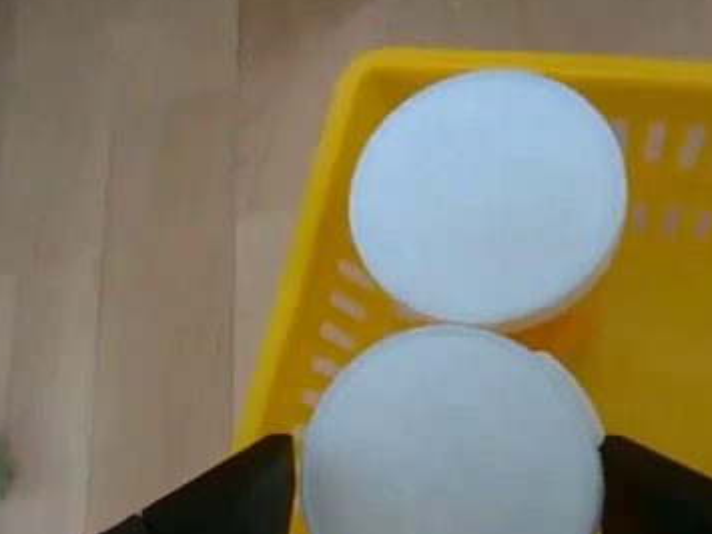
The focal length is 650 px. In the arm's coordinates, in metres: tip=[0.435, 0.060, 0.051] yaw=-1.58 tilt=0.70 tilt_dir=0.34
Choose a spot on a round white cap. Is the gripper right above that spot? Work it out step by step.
Round white cap: at (452, 460)
Going straight down, the gripper lands at: (449, 466)
Gap right in the picture ≈ 0.004 m
Gap up in the picture ≈ -0.001 m
Picture right, in the arm's axes = (cos(yaw), sin(yaw)) = (cos(-1.58), sin(-1.58)) = (-0.009, -1.000)
Picture up, in the arm's axes = (-sin(yaw), cos(yaw)) = (1.000, -0.009)
Move = gap right * picture right + gap up * picture up = 0.004 * (-0.009, -1.000) + (-0.001) * (1.000, -0.009) = (-0.001, -0.004) m
New position = tip + move = (0.435, 0.060) + (-0.001, -0.004) = (0.434, 0.056) m
Length of the move = sqrt((-0.001)^2 + (-0.004)^2) = 0.004 m
Lined up (within 0.02 m)? 0.004 < 0.02, so yes
